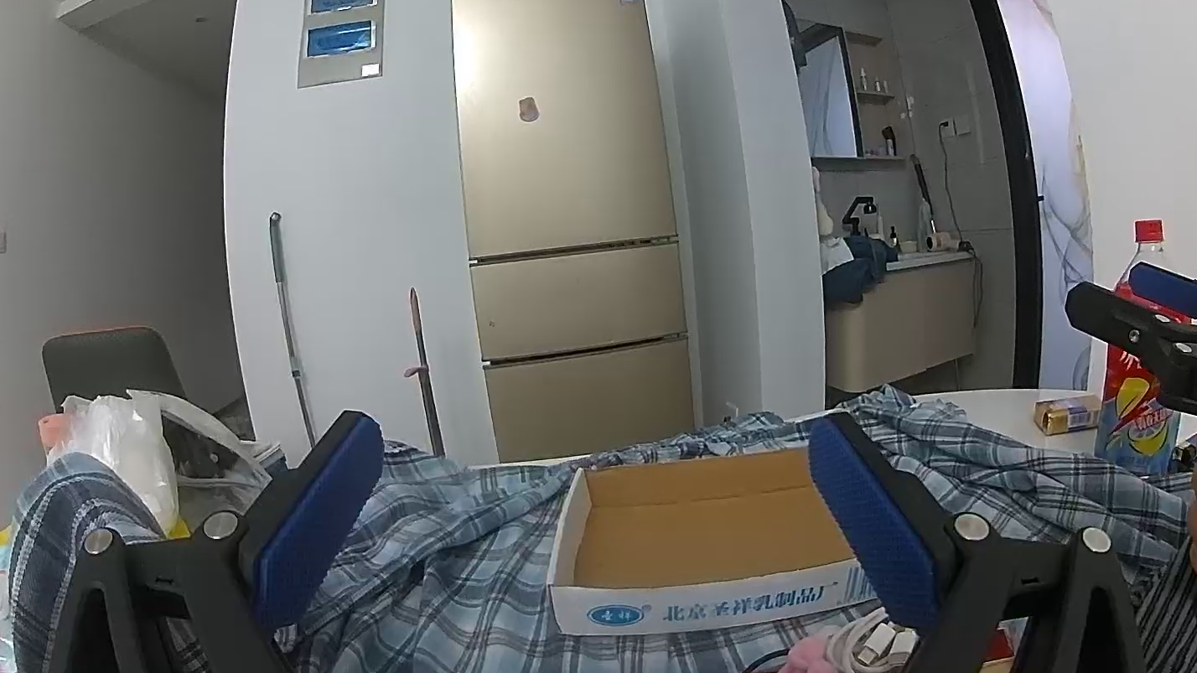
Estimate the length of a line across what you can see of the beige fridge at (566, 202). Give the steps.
Actual size ~ 51.3 cm
Edge pixels: (465, 212), (670, 192)
Size in pixels = sqrt((670 - 465)**2 + (212 - 192)**2) = 206 px
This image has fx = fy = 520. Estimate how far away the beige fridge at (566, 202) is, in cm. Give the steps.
Distance = focal length * actual size / size in pixels = 520 * 51.3 / 206 = 129.5 cm
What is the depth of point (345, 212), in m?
1.600
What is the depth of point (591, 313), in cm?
126.1
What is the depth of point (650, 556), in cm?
33.5
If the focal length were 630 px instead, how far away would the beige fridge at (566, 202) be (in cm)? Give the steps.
Distance = focal length * actual size / size in pixels = 630 * 51.3 / 206 = 156.9 cm
